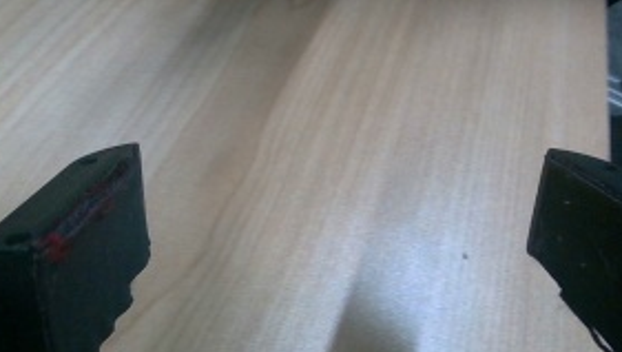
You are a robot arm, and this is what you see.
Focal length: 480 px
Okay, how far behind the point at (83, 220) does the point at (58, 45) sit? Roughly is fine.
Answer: around 8 cm
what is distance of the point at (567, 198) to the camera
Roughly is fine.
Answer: around 9 cm
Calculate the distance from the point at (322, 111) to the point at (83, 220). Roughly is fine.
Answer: around 10 cm
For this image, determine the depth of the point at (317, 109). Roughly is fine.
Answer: around 16 cm
